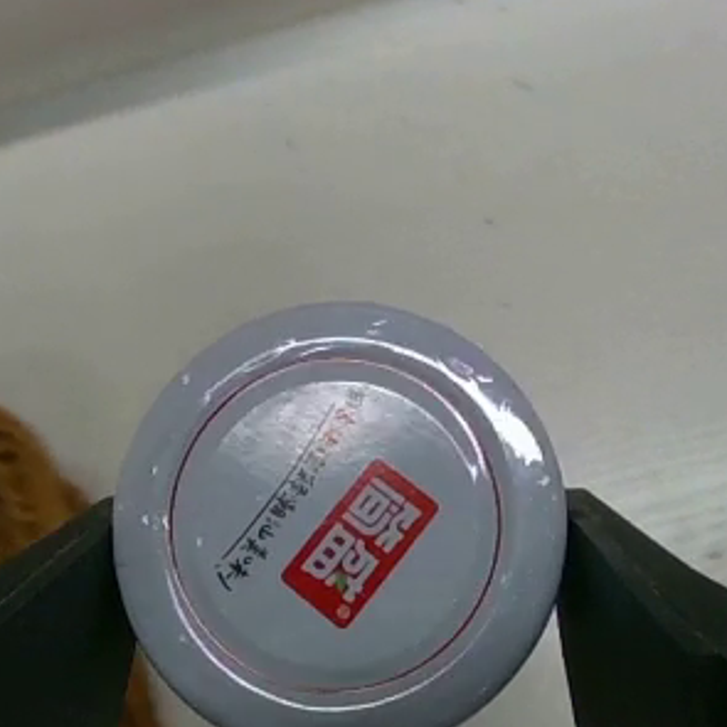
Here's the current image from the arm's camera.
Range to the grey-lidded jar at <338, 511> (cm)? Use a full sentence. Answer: The estimated depth of the grey-lidded jar at <338, 511> from the camera is 12.8 cm.
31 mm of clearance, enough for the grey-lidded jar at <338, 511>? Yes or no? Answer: No
